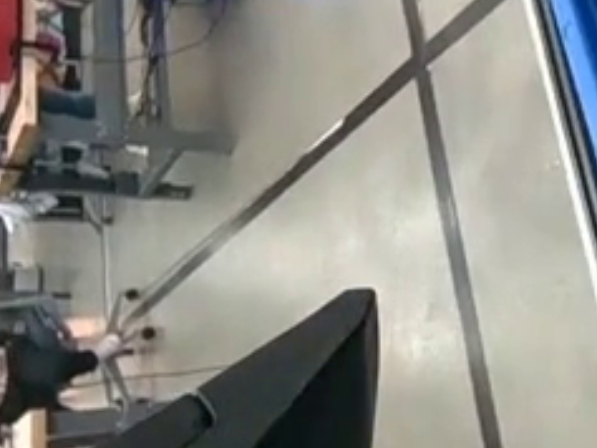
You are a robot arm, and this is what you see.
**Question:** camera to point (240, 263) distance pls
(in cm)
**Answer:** approximately 370.0 cm

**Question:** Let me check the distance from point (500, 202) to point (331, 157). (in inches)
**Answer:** approximately 38.8 in

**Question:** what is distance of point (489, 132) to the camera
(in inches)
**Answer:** approximately 86.4 in

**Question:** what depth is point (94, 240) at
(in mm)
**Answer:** approximately 5713 mm

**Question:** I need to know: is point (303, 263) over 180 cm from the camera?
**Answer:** yep

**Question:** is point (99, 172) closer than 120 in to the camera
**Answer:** nope

